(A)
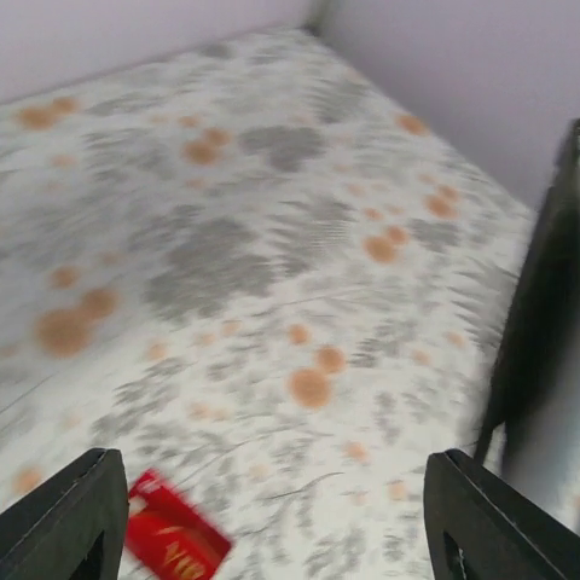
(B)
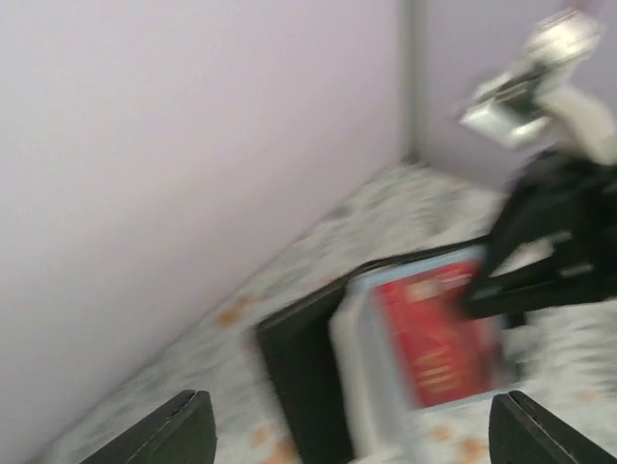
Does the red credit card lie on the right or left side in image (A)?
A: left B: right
A

